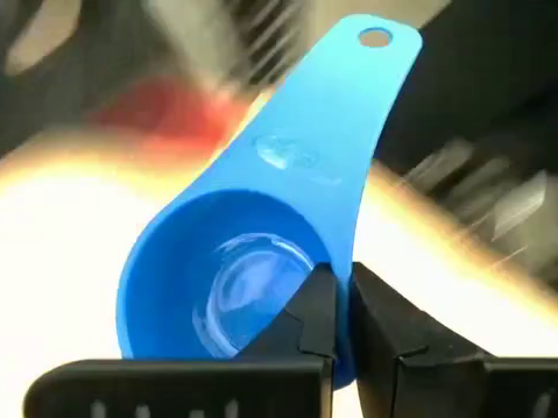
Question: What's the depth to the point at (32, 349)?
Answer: Approx. 31.2 centimeters

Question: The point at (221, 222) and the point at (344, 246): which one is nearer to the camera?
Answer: The point at (344, 246)

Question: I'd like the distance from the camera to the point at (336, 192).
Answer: Approx. 11.1 centimeters

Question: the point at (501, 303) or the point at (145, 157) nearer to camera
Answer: The point at (501, 303)

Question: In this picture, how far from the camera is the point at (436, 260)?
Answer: Approx. 34.7 centimeters

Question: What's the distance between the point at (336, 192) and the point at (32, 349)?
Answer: Approx. 31.5 centimeters

